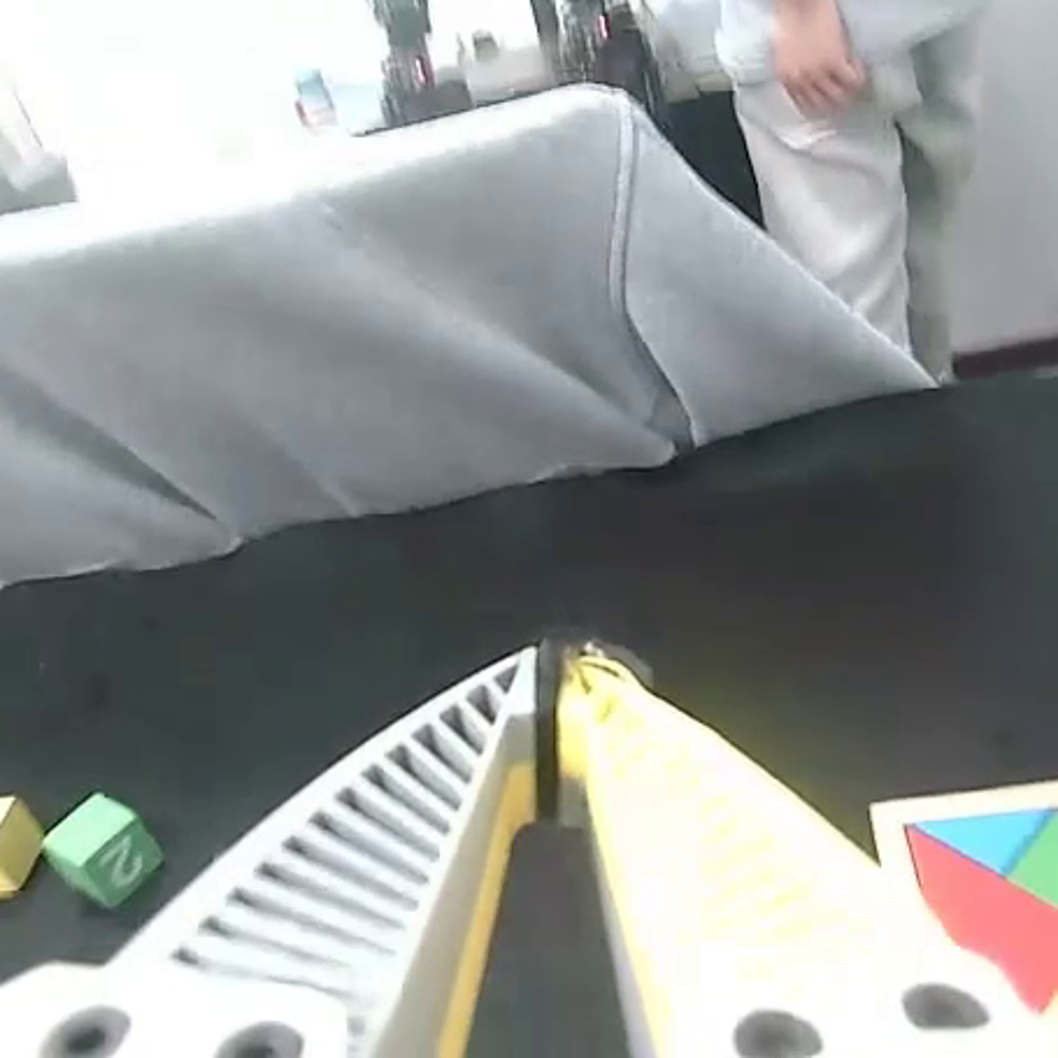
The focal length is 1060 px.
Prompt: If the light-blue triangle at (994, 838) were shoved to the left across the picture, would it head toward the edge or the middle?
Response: the middle

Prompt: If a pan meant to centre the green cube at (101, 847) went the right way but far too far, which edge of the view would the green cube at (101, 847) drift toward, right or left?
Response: right

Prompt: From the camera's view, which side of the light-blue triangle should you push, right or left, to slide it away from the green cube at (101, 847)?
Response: left

